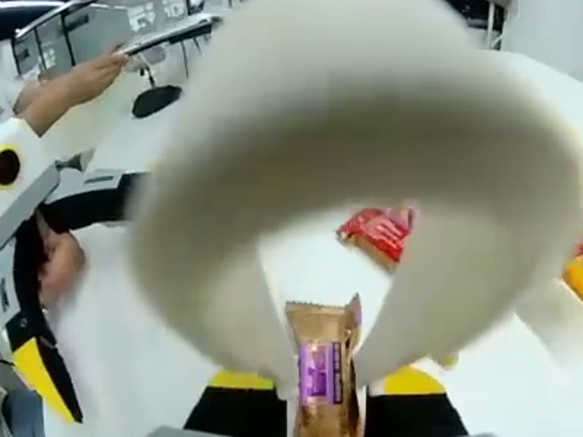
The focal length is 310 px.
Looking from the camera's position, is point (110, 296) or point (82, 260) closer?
point (110, 296)

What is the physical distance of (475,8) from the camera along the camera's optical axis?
5.734 feet

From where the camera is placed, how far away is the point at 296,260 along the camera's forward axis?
0.653 ft

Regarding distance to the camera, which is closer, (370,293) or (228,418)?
(228,418)

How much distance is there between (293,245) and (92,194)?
0.512ft

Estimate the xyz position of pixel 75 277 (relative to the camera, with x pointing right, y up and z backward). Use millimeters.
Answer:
(-186, -49, -212)

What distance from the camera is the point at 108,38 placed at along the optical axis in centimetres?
397.4

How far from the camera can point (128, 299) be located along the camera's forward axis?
191 mm

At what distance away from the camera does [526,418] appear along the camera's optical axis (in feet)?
0.31

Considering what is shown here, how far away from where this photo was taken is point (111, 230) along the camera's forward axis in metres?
0.25

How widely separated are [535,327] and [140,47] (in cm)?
75.9

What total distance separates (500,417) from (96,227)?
34.3 centimetres

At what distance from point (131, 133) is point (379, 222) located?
1.353ft

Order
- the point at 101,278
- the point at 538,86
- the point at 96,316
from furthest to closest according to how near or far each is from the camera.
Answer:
the point at 538,86 → the point at 101,278 → the point at 96,316

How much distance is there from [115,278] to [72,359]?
73mm

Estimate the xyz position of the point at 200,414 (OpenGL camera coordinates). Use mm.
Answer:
(-25, -51, -67)

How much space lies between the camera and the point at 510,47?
170.6 centimetres

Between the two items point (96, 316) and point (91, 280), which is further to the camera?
point (91, 280)

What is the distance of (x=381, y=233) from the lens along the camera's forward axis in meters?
0.18

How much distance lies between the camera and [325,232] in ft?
0.70

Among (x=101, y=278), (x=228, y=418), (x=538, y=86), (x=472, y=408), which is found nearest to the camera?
(x=228, y=418)

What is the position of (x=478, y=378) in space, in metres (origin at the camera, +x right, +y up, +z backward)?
(0.094, -0.083, -0.121)

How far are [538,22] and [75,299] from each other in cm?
271.4
